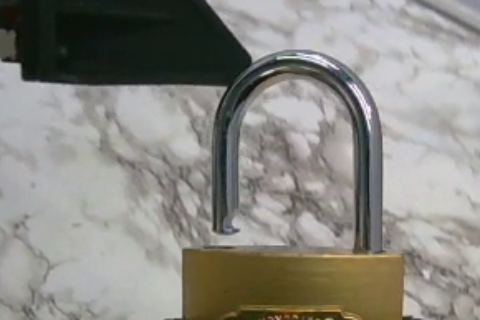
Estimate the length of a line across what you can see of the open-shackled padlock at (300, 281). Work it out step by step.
True size ≈ 4.6 cm
Endpoints: (182, 281), (403, 281)
Size in pixels = 403 − 182 = 221 px
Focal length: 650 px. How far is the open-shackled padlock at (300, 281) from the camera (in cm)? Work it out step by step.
Depth = focal length × true size / size in pixels = 650 × 4.6 / 221 = 13.5 cm
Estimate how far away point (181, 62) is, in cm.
24.2
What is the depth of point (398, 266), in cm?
13.6
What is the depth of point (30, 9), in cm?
20.0
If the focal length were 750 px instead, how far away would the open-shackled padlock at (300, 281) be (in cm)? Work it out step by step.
Depth = focal length × true size / size in pixels = 750 × 4.6 / 221 = 15.6 cm
